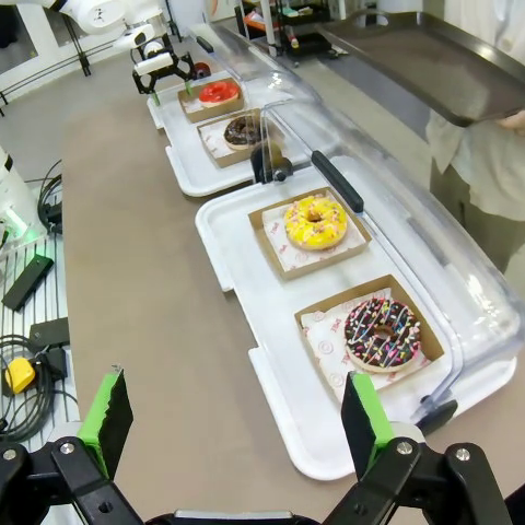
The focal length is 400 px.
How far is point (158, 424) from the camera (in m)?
0.466
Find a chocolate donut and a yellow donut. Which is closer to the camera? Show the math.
Chocolate donut: at (383, 328), depth ≈ 43.7 cm
Yellow donut: at (315, 221), depth ≈ 57.7 cm
Compare the depths: 43.7 < 57.7
Answer: chocolate donut
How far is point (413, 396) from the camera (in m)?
0.400
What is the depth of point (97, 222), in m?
0.721
